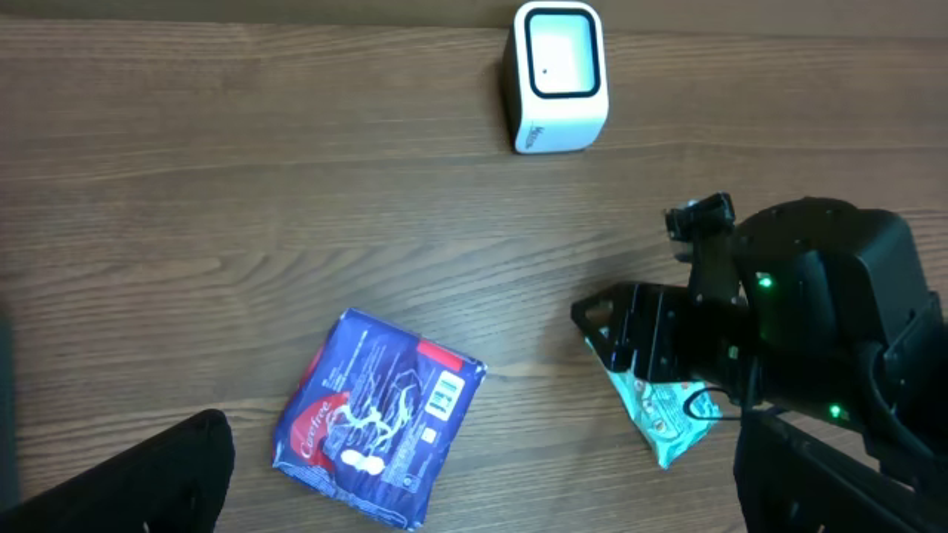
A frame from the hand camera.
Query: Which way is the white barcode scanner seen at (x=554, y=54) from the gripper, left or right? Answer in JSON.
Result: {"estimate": "right"}
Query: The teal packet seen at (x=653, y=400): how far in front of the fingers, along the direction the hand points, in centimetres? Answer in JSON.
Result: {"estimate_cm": 25.3}
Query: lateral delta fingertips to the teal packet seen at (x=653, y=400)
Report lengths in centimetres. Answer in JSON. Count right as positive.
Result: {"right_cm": 15.4}
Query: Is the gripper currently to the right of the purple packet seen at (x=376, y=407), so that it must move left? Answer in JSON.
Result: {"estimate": true}
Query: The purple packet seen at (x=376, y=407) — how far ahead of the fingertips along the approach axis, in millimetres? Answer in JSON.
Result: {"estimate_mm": 194}
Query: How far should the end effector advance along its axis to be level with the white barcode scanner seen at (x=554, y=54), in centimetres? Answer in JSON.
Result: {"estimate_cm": 42.1}
